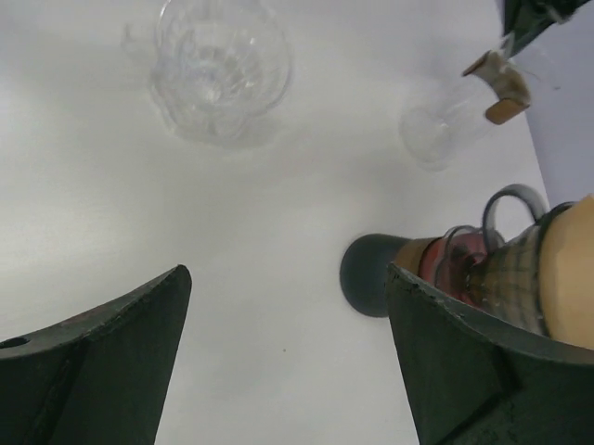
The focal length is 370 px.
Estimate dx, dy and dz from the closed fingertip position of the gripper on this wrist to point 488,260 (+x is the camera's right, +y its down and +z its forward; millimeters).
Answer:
(137, 5, 103)

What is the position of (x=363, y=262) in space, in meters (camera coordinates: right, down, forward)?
(0.066, 0.037, 0.361)

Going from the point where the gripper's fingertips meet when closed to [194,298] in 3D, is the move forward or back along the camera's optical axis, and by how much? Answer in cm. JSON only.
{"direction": "forward", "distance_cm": 16.6}

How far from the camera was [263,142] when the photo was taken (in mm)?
359

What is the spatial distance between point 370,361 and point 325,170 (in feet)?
0.691

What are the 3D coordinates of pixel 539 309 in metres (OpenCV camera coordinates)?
(0.128, 0.044, 0.190)

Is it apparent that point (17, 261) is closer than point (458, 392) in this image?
No

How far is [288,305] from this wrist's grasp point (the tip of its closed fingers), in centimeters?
21.2

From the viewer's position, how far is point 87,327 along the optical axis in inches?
3.26

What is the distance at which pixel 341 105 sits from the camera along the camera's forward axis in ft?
1.334

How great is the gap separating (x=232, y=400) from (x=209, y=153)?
22.3cm

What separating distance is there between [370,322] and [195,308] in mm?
189

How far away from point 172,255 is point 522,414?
0.287 meters

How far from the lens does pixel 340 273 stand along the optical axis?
1.250ft

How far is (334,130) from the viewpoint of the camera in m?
0.399

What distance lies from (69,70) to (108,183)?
95mm

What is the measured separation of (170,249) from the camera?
12.19 inches

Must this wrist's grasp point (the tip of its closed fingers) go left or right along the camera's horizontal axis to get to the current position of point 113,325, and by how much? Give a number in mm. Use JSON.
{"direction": "left", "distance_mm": 40}

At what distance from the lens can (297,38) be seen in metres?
0.390

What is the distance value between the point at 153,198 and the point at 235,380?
0.175 m

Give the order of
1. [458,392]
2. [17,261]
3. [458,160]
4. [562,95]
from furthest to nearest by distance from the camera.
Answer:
[562,95] → [458,160] → [17,261] → [458,392]

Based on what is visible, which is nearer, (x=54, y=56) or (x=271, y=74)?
(x=54, y=56)

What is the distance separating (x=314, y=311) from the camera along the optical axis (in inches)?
14.37

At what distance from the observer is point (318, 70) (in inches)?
15.66

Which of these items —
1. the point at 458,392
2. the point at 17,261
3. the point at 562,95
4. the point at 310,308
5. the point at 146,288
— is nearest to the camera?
the point at 458,392

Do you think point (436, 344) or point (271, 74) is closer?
point (436, 344)

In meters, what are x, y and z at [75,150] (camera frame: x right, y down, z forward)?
(-0.176, -0.060, 0.286)
